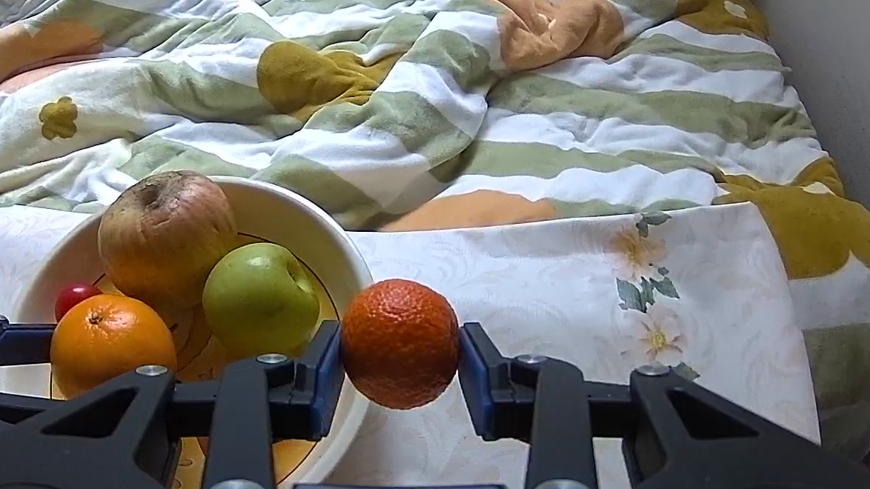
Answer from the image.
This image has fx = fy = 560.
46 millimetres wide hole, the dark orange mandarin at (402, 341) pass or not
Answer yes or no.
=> yes
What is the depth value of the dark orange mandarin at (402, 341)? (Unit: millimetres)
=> 123 millimetres
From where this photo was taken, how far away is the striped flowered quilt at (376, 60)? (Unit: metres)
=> 0.721 metres
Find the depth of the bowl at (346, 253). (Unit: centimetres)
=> 25.4 centimetres
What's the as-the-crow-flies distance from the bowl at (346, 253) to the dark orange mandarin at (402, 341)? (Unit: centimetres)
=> 13.4 centimetres
